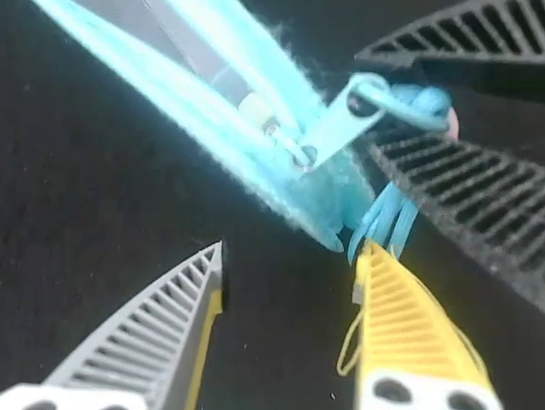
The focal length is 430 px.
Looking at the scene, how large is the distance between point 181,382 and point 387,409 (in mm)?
38

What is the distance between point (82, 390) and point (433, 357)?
69mm

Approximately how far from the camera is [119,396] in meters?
0.07

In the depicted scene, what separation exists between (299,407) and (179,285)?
186 mm

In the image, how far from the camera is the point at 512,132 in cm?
30.7

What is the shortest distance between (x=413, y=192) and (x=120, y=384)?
0.09m

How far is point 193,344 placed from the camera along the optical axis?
91 mm

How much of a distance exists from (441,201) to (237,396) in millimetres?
199

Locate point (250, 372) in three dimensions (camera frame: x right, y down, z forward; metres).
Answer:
(-0.014, 0.104, 0.268)

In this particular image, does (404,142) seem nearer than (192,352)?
No

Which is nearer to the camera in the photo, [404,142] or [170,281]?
[170,281]

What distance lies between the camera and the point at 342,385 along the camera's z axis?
10.15 inches

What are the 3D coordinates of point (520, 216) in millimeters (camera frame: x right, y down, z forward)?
(58, 3, 100)

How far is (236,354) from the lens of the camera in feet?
0.89

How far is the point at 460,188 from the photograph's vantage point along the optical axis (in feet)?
0.38

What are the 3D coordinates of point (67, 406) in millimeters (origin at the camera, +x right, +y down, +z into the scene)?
(-29, 29, 63)

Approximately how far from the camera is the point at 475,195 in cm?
11.2

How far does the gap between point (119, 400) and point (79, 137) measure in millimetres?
299

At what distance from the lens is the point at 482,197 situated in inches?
4.36

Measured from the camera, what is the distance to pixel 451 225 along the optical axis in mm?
112

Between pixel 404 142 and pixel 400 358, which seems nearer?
pixel 400 358
